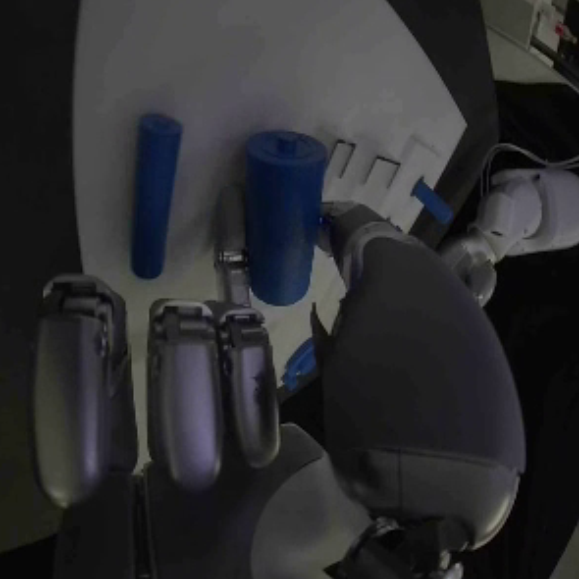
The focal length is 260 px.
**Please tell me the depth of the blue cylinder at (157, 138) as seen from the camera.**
The depth of the blue cylinder at (157, 138) is 71 millimetres.

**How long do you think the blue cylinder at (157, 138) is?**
The longest visible dimension of the blue cylinder at (157, 138) is 50 millimetres.

